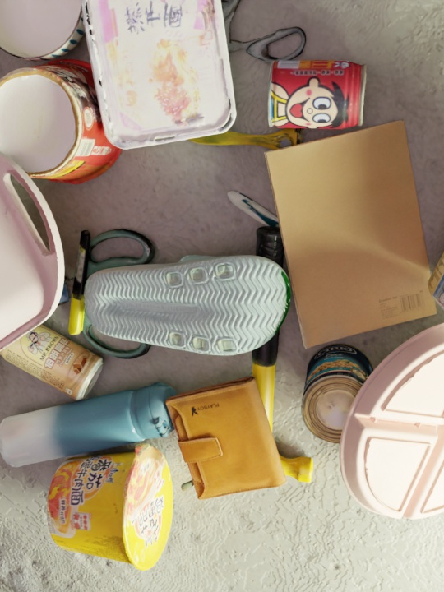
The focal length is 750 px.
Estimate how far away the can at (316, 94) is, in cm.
75.8
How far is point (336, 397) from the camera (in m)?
0.77
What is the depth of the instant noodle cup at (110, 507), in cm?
89.1
